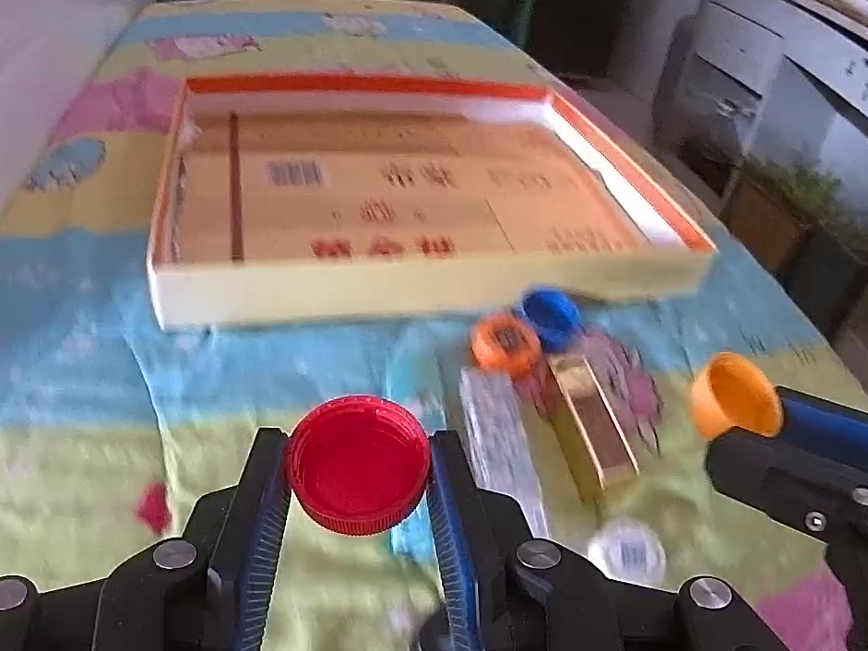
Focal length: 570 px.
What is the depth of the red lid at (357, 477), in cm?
12.5
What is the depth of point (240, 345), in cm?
23.6
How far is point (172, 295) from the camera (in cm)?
22.7
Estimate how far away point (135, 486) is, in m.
0.181
